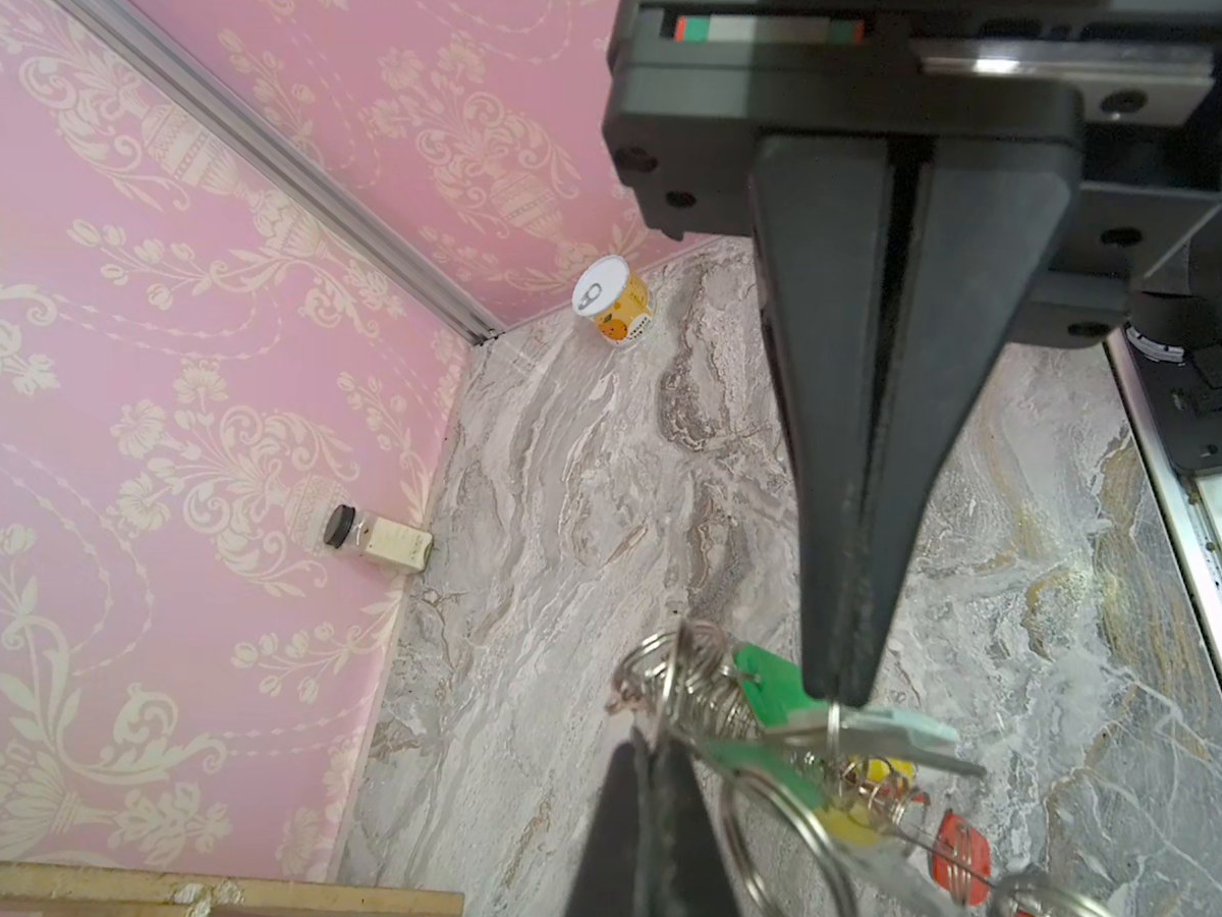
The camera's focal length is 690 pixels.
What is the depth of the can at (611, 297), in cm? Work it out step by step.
Actual size ≈ 8.9 cm
Edges: (585, 271), (645, 330)
Size in pixels = √((645 − 585)² + (330 − 271)²) = 84 px
Depth = focal length × actual size / size in pixels = 690 × 8.9 / 84 = 73.1 cm
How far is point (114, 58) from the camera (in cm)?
67.9
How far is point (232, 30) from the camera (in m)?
0.69
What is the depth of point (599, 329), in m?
0.75
